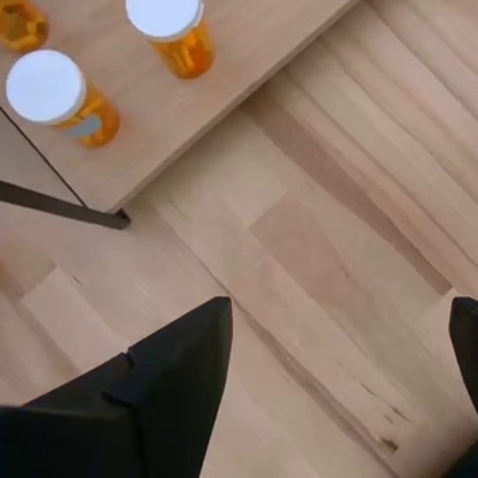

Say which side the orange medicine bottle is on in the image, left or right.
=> left
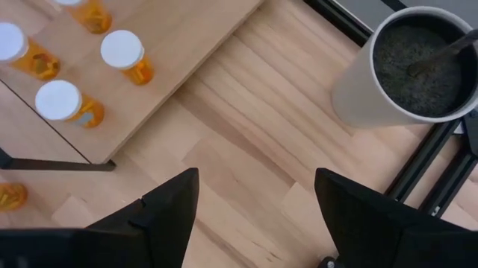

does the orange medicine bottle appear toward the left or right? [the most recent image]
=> left
